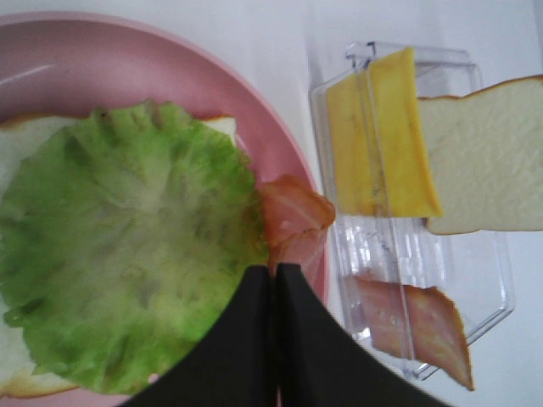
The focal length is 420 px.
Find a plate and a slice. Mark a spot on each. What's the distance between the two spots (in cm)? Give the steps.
Plate: pixel (69, 63), depth: about 17.0 cm
Slice: pixel (484, 136), depth: about 29.2 cm
Gap across the image: about 22.9 cm
Depth gap = 29.2 - 17.0 = 12.2 cm
Distance = sqrt(gap across the image^2 + depth gap^2) = sqrt(22.9^2 + 12.2^2) = 25.9 cm
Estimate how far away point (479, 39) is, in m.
0.423
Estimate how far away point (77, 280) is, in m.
0.154
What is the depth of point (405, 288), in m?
0.233
